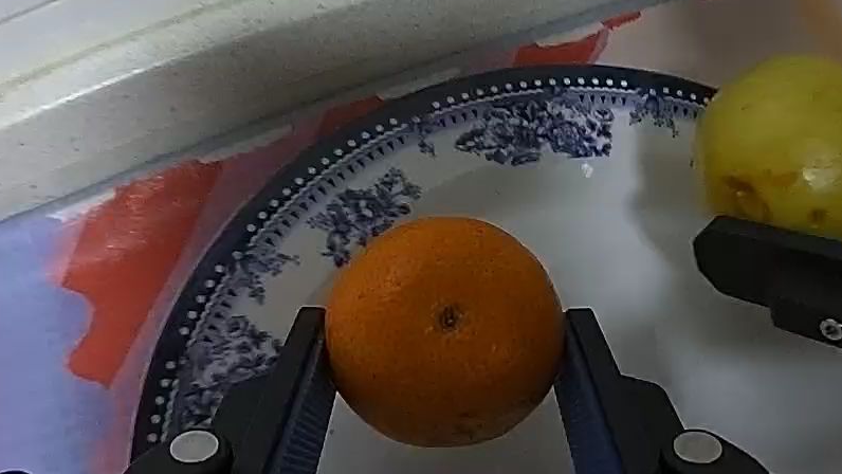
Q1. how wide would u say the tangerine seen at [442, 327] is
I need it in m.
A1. 0.038 m

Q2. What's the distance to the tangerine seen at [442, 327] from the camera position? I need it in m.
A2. 0.093 m

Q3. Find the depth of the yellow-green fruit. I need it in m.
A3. 0.117 m

